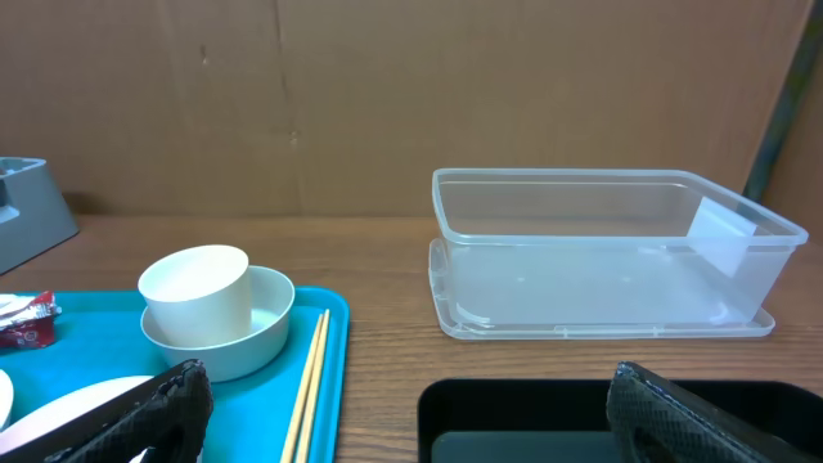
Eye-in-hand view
- Does the end effector have to travel left to line up with the white cup?
- Yes.
- Tell me whether the teal tray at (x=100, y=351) is left or right of the end effector.
- Left.
- Say whether the small white bowl at (x=238, y=358) is less than 200 mm from the pincer tips.
- No.
- In the approach direction, what's the distance between the fingertips and the teal tray?
- About 213 mm.
- how far do the fingers have to go forward to get to the white cup
- About 194 mm.
